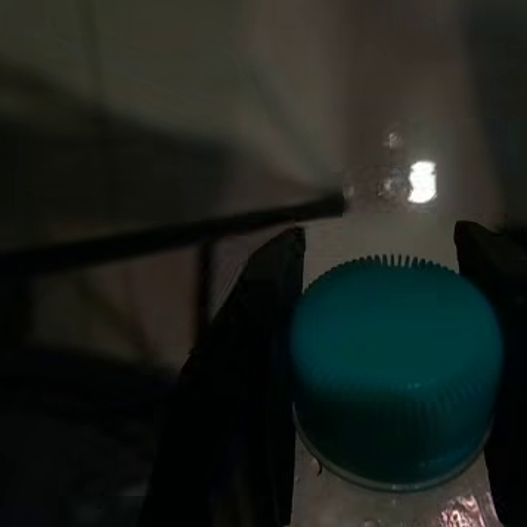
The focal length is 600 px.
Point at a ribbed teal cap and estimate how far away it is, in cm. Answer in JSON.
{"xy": [396, 344], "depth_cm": 7.1}
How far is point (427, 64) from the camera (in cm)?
59.0
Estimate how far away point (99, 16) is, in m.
0.673
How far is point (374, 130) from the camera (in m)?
0.603
